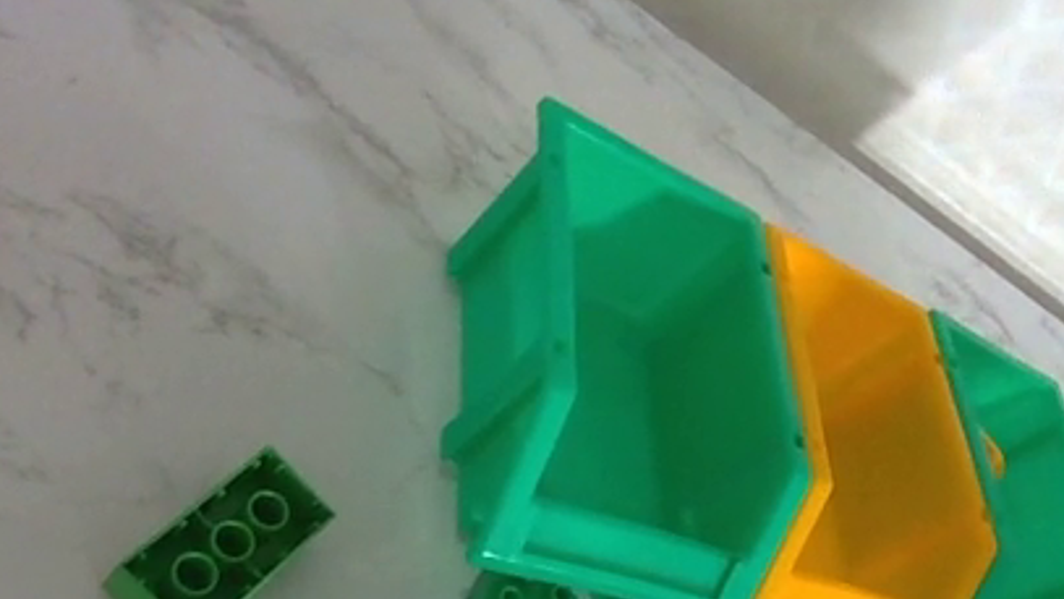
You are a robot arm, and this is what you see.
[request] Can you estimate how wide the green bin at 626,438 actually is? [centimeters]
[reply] Probably around 13.0 cm.
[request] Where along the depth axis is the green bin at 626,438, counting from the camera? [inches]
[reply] Roughly 18.0 in from the viewpoint.
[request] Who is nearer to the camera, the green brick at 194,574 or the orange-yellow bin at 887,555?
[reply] The green brick is nearer.
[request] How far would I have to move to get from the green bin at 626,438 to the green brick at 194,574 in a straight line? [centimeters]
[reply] ~20.8 cm
